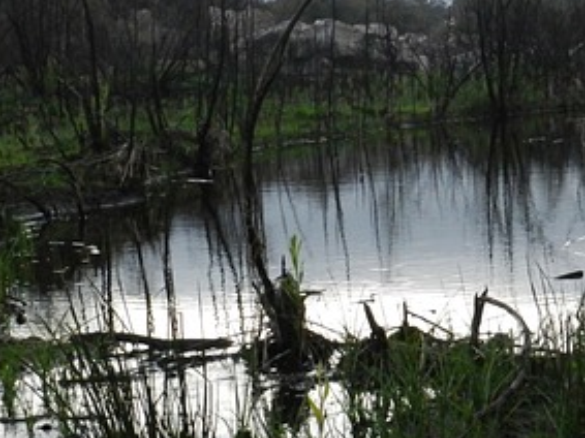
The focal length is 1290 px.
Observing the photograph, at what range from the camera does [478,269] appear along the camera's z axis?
744 cm

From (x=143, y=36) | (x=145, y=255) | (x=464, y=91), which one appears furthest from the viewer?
(x=143, y=36)

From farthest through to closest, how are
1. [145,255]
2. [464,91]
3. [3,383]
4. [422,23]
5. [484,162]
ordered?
[422,23], [464,91], [484,162], [145,255], [3,383]

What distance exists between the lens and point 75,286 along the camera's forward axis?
25.5 feet

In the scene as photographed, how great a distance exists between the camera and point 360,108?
2244 centimetres

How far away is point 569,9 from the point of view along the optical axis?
2744cm

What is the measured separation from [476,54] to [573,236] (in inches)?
715

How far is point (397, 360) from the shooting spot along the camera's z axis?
426 cm

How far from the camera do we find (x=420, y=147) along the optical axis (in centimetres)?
1770

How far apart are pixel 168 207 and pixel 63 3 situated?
10.8 metres

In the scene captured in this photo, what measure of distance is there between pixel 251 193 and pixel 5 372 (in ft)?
4.38

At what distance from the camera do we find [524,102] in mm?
23054

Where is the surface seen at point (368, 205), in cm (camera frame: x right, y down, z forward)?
(67, -12, 1122)

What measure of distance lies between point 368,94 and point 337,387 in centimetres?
1848

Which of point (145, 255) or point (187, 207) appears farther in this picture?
point (187, 207)

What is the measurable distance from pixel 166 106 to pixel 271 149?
238cm

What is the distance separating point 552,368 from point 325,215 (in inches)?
269

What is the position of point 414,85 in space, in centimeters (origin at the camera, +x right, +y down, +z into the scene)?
(250, -274, 2644)

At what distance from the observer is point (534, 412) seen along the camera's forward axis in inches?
157

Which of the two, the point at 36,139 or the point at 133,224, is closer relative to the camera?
the point at 133,224

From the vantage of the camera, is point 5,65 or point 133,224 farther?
point 5,65

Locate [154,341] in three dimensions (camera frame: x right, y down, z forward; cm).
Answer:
(-51, 46, 482)

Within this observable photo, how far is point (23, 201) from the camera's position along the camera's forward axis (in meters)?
11.6
